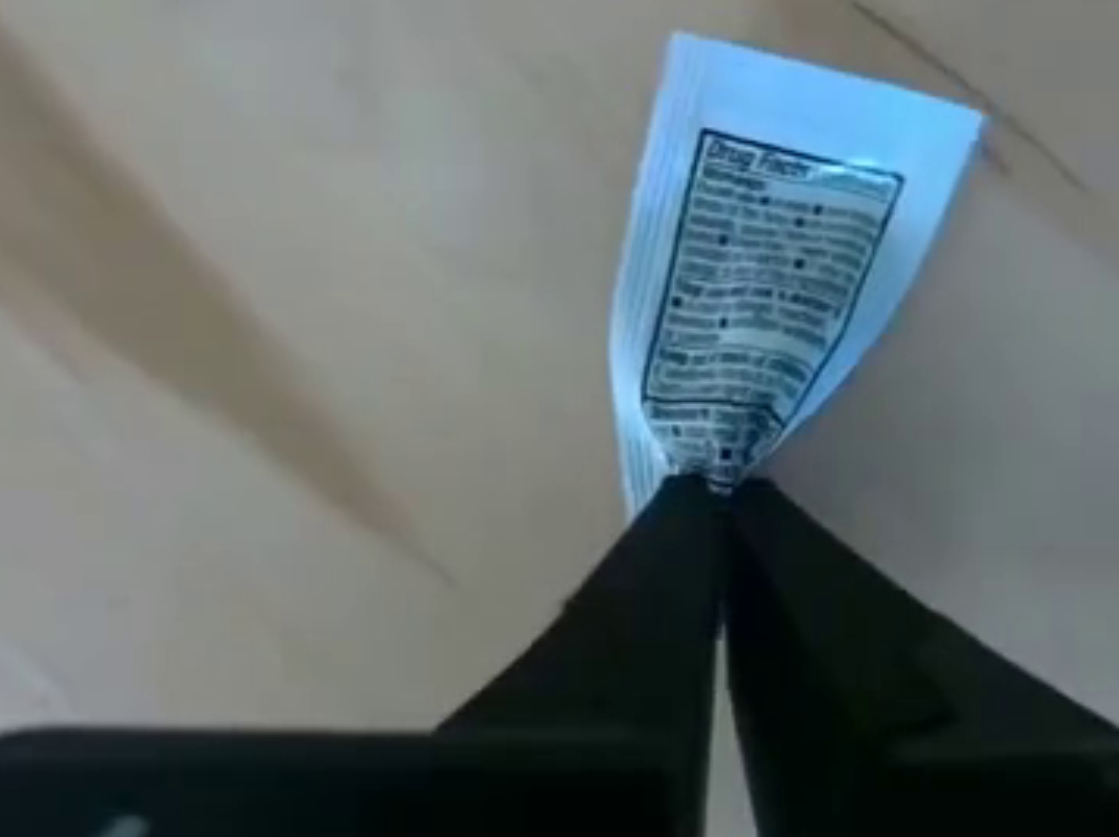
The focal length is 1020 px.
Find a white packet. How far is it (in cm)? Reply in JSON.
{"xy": [801, 170], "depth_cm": 9.1}
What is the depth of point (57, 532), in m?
0.103
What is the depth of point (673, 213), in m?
0.093
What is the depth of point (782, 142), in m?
0.091
